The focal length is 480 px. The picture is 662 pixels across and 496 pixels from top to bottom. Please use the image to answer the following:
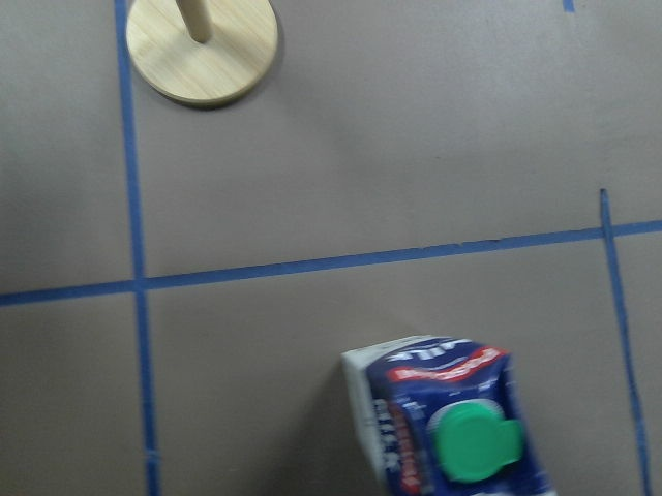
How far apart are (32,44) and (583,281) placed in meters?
0.51

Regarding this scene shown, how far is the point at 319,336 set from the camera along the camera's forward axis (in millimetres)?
394

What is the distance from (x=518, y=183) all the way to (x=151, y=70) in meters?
0.33

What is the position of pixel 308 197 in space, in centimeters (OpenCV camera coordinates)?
(-1.9, -4.5, 40.5)

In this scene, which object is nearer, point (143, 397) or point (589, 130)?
point (143, 397)

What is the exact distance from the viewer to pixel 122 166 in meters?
0.40

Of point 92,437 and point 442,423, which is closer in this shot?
point 442,423

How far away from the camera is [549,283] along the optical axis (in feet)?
1.35

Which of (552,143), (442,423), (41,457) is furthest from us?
(552,143)

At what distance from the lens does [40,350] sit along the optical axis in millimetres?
378

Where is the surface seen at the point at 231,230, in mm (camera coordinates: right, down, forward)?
(-83, -16, 398)

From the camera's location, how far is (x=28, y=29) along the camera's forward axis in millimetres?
405

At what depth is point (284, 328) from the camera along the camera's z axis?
393mm

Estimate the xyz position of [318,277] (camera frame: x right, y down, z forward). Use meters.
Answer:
(-0.011, 0.022, 0.399)

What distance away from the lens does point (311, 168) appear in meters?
0.41

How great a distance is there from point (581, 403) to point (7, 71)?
0.56 meters

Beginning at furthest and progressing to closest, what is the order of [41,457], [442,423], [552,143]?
[552,143], [41,457], [442,423]

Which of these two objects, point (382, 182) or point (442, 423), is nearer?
point (442, 423)

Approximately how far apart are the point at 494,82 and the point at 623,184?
0.14 m

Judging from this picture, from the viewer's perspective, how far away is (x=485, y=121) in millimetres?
423

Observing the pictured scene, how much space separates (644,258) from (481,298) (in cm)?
15.2

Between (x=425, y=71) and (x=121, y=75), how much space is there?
0.26 meters

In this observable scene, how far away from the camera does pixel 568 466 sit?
1.295ft
